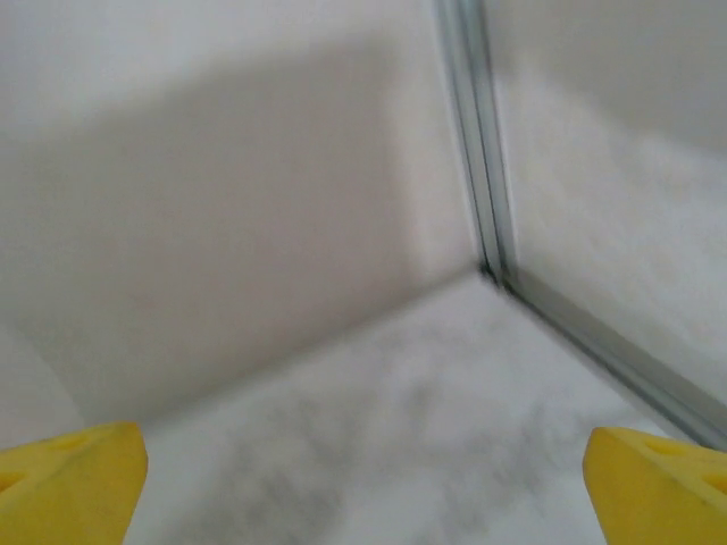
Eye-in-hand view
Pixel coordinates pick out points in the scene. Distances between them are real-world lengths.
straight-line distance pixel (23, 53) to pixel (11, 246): 158 millimeters
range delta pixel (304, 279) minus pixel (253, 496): 127 millimeters
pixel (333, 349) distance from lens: 493 millimeters
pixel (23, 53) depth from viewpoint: 323 millimeters
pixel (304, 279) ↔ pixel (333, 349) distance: 83 millimeters
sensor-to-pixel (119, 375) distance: 475 millimeters
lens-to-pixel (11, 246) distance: 379 millimeters
